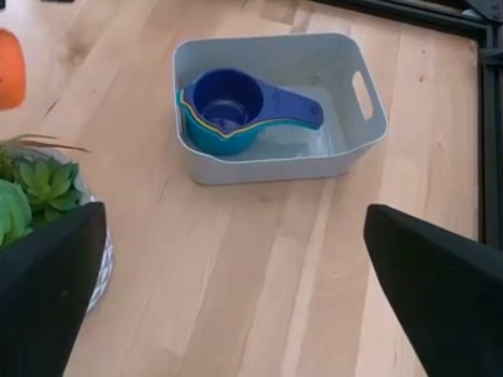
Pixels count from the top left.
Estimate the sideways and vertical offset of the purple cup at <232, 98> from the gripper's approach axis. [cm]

3.2 centimeters right, 4.3 centimeters down

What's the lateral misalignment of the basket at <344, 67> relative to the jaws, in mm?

158 millimeters right

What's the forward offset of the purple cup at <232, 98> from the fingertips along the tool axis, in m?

0.340 meters

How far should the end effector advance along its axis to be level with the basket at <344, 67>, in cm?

36.1 centimeters

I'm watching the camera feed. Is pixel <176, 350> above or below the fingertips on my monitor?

below

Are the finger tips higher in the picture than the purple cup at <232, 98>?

no

